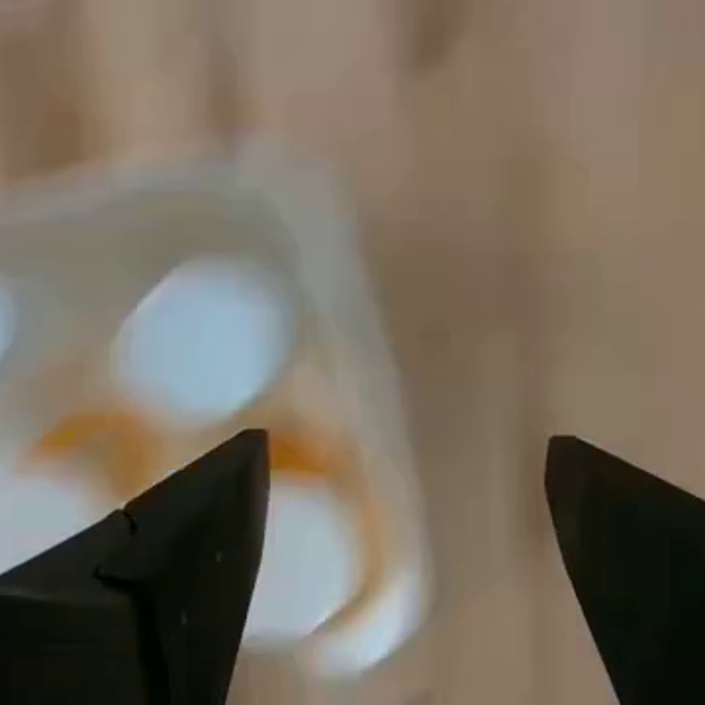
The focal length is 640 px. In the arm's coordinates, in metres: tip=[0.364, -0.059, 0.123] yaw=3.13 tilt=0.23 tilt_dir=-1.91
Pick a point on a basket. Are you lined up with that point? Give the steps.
Basket: pixel (339, 294)
Going straight down, the gripper lands at: (365, 365)
Error right in the picture: about -0.009 m
Error up in the picture: about 0.027 m
Picture right, in the arm's axes = (cos(yaw), sin(yaw)) = (cos(3.13), sin(3.13)) = (-1.000, 0.012)
Picture up, in the arm's axes = (-sin(yaw), cos(yaw)) = (-0.012, -1.000)
Move = error right * picture right + error up * picture up = -0.009 * (-1.000, 0.012) + 0.027 * (-0.012, -1.000) = (0.009, -0.027) m
New position = tip + move = (0.364, -0.059) + (0.009, -0.027) = (0.373, -0.086) m
Distance to move = sqrt(0.009^2 + (-0.027)^2) = 0.028 m
Lined up (within 0.02 m)? 0.028 >= 0.02, so no
